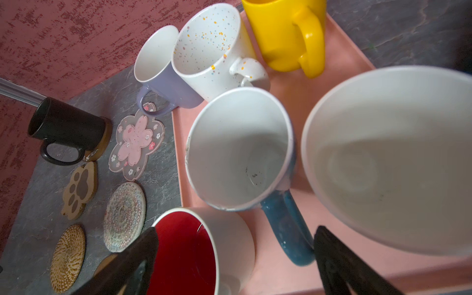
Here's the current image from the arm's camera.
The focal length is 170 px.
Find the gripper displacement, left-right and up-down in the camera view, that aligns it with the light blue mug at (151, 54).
left 4.9 inches, up 3.4 inches
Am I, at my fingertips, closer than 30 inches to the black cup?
yes
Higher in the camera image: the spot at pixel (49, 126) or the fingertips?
the spot at pixel (49, 126)
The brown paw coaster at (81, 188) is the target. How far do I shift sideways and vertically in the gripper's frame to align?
left 13.3 inches, down 6.6 inches
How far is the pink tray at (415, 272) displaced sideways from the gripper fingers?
right 5.6 inches
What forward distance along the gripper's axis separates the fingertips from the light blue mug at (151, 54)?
around 9.0 inches
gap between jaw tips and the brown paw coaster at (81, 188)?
around 17.4 inches
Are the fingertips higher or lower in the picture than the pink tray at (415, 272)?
higher
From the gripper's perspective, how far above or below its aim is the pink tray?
down 2.2 inches
